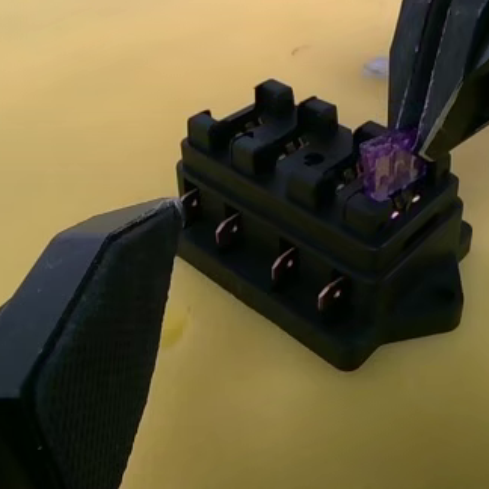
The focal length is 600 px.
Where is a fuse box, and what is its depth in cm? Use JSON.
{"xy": [320, 248], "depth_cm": 12.9}
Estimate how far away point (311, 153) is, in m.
0.135
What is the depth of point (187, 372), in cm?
12.2
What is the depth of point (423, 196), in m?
0.129
